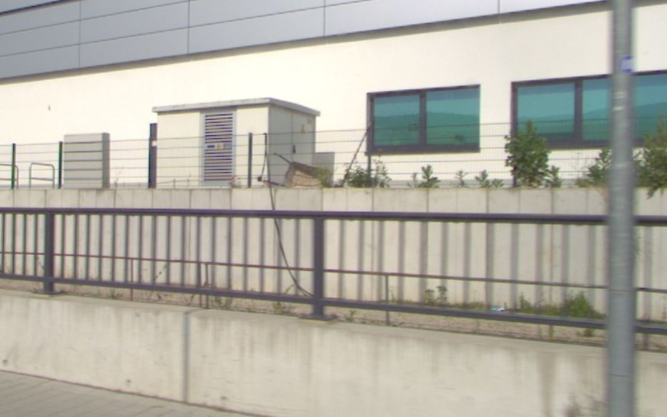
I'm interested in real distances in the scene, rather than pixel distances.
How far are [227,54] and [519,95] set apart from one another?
7702mm

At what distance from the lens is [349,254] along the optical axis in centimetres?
1444

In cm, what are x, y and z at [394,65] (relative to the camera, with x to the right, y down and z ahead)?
(140, -333, 1883)

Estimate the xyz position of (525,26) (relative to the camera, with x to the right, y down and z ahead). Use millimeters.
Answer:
(4092, -3854, 17613)

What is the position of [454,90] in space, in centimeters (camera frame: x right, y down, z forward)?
(273, -264, 1834)

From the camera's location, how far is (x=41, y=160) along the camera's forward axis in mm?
23607

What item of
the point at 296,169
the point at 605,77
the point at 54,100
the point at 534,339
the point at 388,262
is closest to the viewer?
the point at 534,339

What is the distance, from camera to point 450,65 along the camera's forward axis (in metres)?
18.3

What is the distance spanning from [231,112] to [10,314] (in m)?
11.1

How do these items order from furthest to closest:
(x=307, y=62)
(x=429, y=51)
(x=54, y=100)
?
(x=54, y=100) → (x=307, y=62) → (x=429, y=51)

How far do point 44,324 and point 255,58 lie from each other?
1532 cm

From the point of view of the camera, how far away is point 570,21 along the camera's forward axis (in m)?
17.3

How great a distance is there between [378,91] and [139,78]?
7.59m

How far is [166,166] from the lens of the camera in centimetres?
1733

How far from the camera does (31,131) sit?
23862mm

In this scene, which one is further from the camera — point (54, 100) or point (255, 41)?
point (54, 100)

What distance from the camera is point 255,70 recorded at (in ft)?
66.8

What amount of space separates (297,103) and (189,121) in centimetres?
369

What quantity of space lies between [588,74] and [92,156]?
10.9m

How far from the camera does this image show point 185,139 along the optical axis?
56.0 feet

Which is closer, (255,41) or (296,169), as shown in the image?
(296,169)

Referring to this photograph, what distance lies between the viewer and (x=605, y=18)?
17.0m

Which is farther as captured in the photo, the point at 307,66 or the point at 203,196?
the point at 307,66
